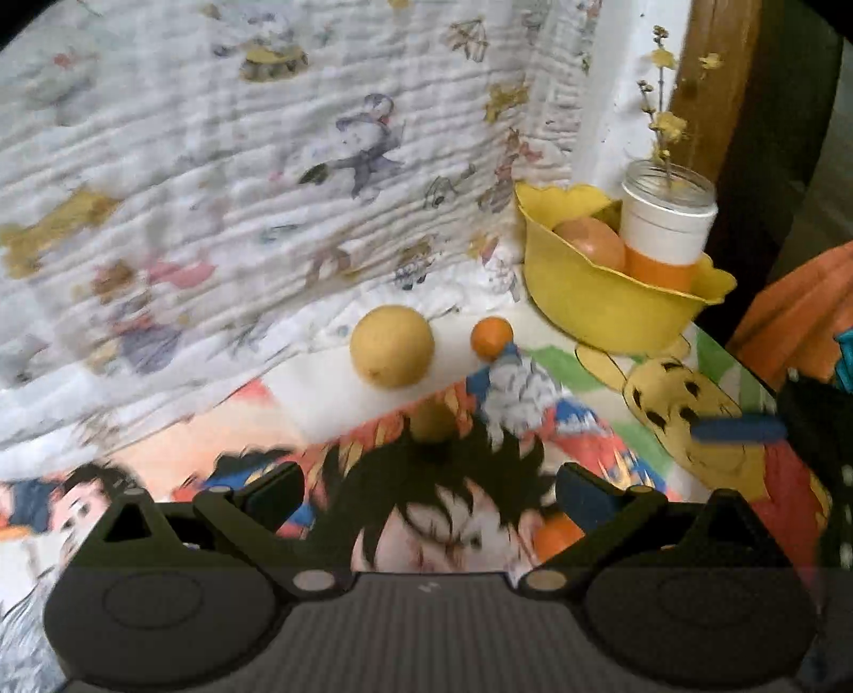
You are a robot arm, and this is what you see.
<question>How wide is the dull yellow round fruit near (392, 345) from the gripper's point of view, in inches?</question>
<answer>2.2</answer>
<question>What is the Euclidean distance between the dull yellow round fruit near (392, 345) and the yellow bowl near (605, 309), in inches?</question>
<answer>6.7</answer>
